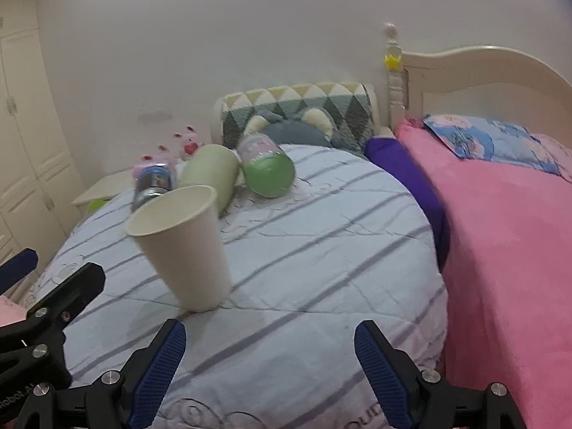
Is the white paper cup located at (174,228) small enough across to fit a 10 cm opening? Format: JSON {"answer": true}
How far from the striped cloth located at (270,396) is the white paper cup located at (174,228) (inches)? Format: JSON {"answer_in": 4.7}
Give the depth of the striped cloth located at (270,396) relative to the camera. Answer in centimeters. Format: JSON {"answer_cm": 14.9}
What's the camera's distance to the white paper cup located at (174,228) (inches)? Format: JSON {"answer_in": 6.2}
